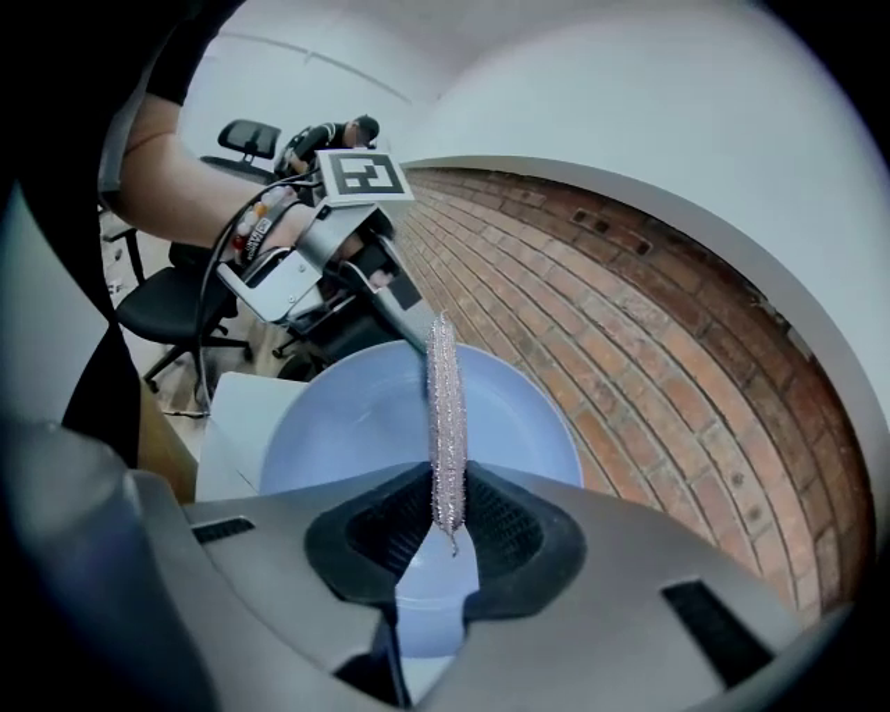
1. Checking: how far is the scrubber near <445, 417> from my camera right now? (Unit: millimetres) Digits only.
110
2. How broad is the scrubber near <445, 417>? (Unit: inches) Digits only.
0.8
